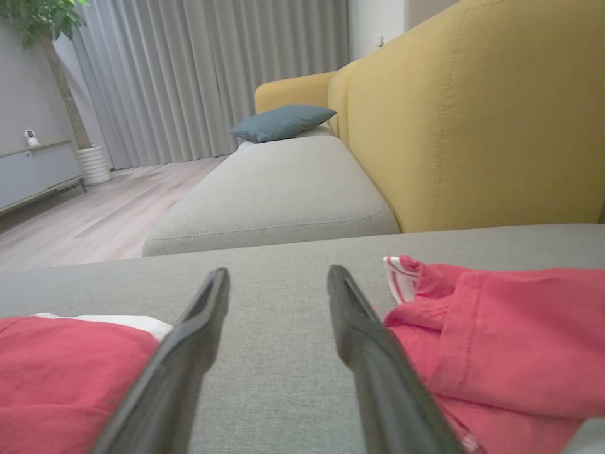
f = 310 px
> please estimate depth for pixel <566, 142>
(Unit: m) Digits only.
0.495
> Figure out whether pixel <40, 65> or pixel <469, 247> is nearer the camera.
pixel <469, 247>
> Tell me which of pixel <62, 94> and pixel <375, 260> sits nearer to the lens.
pixel <375, 260>
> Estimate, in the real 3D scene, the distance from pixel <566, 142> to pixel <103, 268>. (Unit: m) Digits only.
0.722
